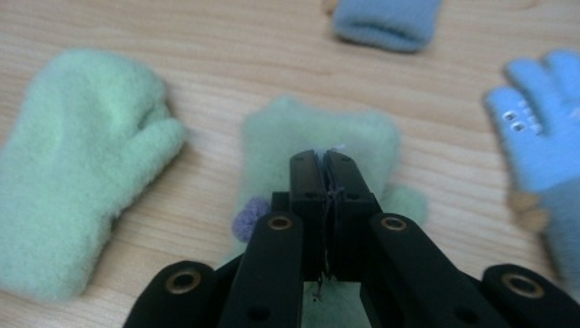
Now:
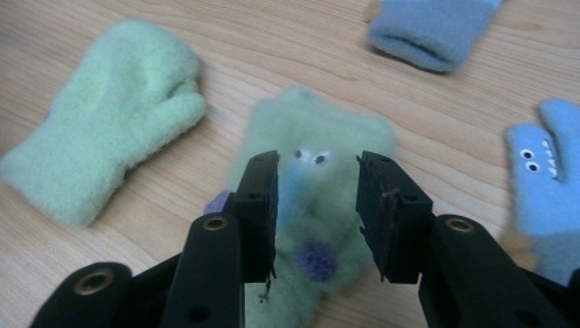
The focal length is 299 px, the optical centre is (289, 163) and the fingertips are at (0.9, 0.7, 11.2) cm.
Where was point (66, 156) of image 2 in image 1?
[33, 222]
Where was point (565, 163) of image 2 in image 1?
[544, 117]
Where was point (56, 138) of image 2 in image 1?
[15, 203]
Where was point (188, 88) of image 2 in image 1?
[159, 114]
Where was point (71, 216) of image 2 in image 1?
[59, 290]
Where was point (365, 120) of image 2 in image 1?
[358, 115]
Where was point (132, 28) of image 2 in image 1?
[76, 58]
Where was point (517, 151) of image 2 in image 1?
[500, 115]
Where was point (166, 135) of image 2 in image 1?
[149, 172]
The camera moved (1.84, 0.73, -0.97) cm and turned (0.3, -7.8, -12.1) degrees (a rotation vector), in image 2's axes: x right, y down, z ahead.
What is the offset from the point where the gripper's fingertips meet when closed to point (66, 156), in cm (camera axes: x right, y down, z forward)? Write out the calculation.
Same point in image 1: (33, 222)
Lens distortion: small
Corrected for the turn = (33, 222) rotated by (-0.3, 7.8, 12.1) degrees = (90, 172)
Disparity in x = 90 - 66 = 24 px
Pixels from centre = 90 - 289 = -199 px
Depth = (focal length × move right - pixels from centre × move ahead) / disparity = (299 × 1.84 - (-199) × (-0.97)) / 24 = (550.16 - 193.03) / 24 = 357.13 / 24 = 14.9 cm
Right of the camera ≈ -11.3 cm
Down from the camera ≈ -0.4 cm
Offset = (right, down, depth) - fingertips = (-11.3, -0.4, 14.9) - (0.9, 0.7, 11.2) = (-12.2, -1.1, 3.7) cm
If I closed now, would that point be between the fingertips? no
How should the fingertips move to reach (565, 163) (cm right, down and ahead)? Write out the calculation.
Same point in image 1: (544, 117)
Lens distortion: small
Corrected for the turn = (544, 117) rotated by (-0.3, 7.8, 12.1) degrees = (629, 179)
Disparity in x = 629 - 565 = 64 px
Pixels from centre = 629 - 289 = 340 px
Depth = (focal length × move right - pixels from centre × move ahead) / disparity = (299 × 1.84 - 340 × (-0.97)) / 64 = (550.16 - (-329.8)) / 64 = 879.96 / 64 = 13.7 cm
Right of the camera ≈ 12.8 cm
Down from the camera ≈ 0.0 cm
Offset = (right, down, depth) - fingertips = (12.8, 0.0, 13.7) - (0.9, 0.7, 11.2) = (11.9, -0.7, 2.5) cm
If I closed now, would that point be between the fingertips? no
